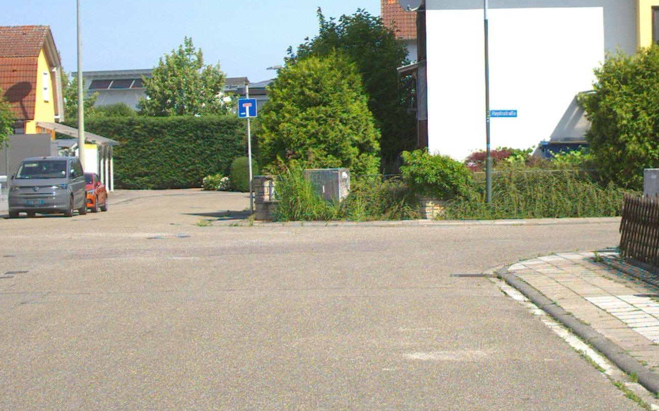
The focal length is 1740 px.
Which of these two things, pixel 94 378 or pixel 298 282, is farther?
pixel 298 282

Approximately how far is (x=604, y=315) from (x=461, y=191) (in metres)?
20.6

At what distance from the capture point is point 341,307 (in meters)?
16.1

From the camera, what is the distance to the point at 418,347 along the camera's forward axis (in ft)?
42.5

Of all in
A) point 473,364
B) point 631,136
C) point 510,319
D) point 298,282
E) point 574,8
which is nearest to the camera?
point 473,364

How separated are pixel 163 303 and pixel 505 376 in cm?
615

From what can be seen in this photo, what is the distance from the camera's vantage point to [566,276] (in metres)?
19.3

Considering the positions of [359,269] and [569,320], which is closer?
[569,320]

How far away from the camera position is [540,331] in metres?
14.1

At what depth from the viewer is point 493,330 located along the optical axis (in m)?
14.3

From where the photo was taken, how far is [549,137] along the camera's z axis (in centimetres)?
4270

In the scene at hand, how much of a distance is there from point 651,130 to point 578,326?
21.0 meters

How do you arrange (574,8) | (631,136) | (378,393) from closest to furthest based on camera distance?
1. (378,393)
2. (631,136)
3. (574,8)

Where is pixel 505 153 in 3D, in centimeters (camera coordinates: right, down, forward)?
(389, -115, 3853)

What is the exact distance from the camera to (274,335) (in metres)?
13.7

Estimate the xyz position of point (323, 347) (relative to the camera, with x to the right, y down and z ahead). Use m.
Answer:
(-0.05, 1.05, 12.99)

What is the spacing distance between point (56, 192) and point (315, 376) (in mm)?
42964

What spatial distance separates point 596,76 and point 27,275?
24.0m

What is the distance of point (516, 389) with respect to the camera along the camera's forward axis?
35.5 ft

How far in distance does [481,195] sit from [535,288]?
17.1m

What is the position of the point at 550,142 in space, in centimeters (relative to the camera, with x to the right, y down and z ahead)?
(544, -155, 4272)

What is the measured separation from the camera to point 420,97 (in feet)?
161

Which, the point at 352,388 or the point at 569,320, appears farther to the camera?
the point at 569,320
